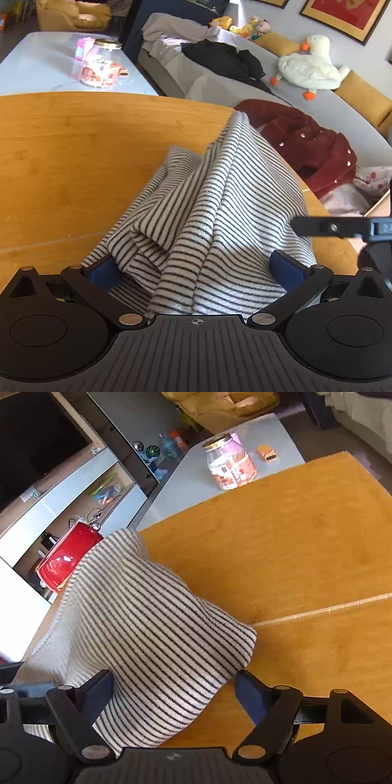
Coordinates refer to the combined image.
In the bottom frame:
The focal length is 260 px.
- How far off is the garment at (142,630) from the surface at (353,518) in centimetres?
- 20.9 cm.
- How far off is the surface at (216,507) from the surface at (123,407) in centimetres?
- 373.0 cm.
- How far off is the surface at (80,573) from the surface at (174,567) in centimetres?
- 15.1 cm.
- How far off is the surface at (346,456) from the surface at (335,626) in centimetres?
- 27.2 cm.
